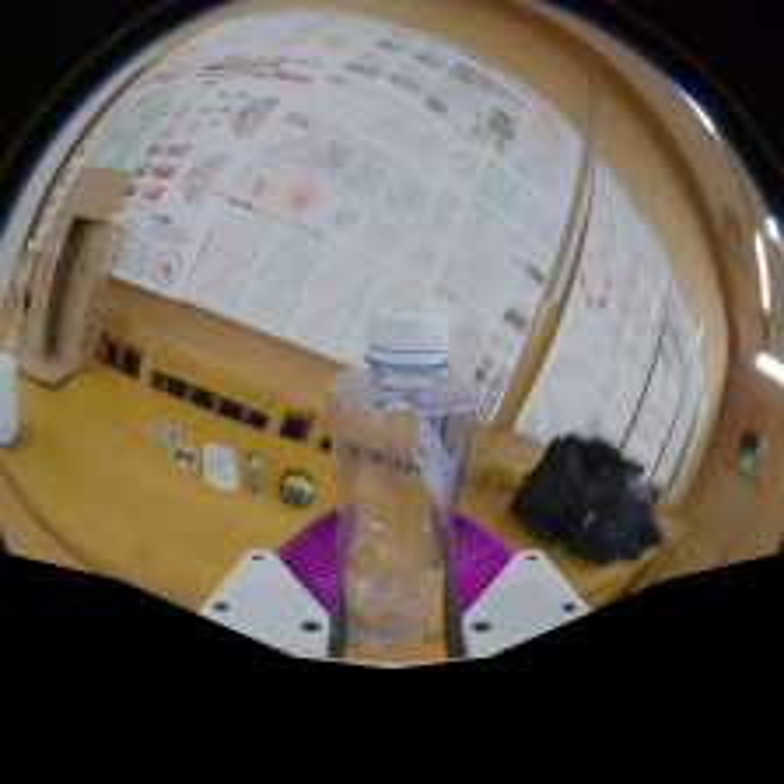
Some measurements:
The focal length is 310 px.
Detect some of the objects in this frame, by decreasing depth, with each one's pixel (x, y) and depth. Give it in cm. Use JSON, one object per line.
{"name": "paper poster", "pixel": [596, 372], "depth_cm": 95.1}
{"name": "black bag", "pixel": [582, 498], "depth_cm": 55.2}
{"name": "round sticker", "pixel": [183, 456], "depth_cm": 38.5}

